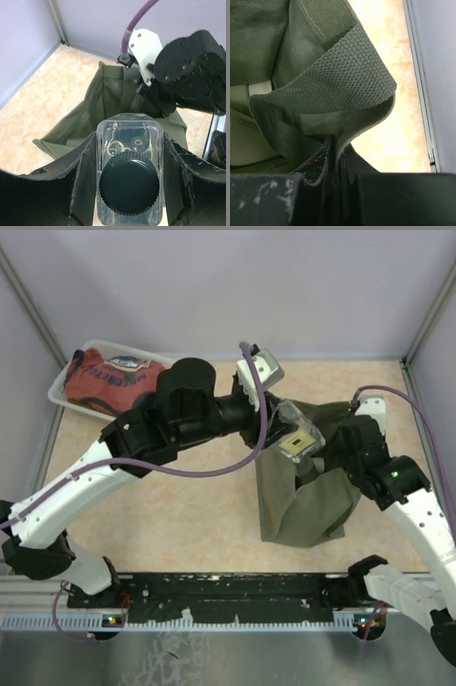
What's the camera's distance to the spot at [166, 11], in m?
Answer:
0.569 metres.
Find the depth of the spot at [13, 171]. Answer in m.
Answer:
0.578 metres.
Compute the norm of the vector from the spot at [173, 216] to the spot at [95, 74]. Answer in m.
Answer:
0.317 metres.
Say the depth of the spot at [95, 74]. Answer in m.
Answer:
0.375 metres.
Depth to the spot at [38, 171], please. Answer in m.
Answer:
0.079 metres.
Is the spot at [173, 216] located more distant from the camera compared to the spot at [166, 120]? Yes or no?
Answer:
No.
Now find how far the spot at [166, 11] is from the spot at [38, 171]. Answer in m.
Answer:
0.634 metres.
From the camera, how far is the spot at [204, 154], in m?
Answer:
0.549 metres.
